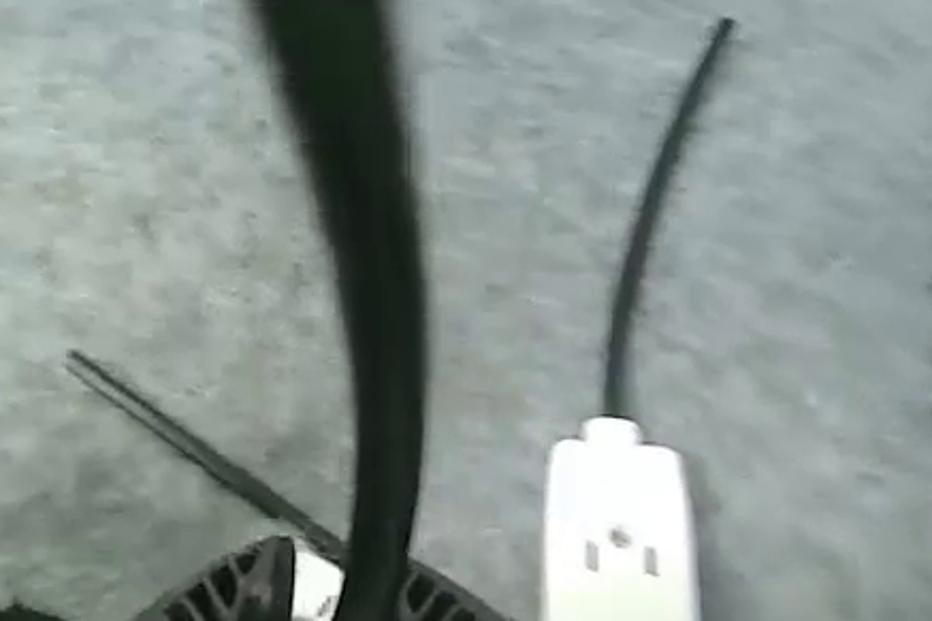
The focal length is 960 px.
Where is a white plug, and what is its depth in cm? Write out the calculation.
Pixel: (621, 596)
Endpoints: (545, 547), (694, 552)
Apparent size = sqrt((694 - 545)**2 + (552 - 547)**2) = 149 px
Actual size ~ 3.1 cm
Distance = focal length * actual size / apparent size = 960 * 3.1 / 149 = 20.0 cm
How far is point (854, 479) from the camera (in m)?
0.227
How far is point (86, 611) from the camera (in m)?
0.230
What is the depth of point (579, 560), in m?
0.202
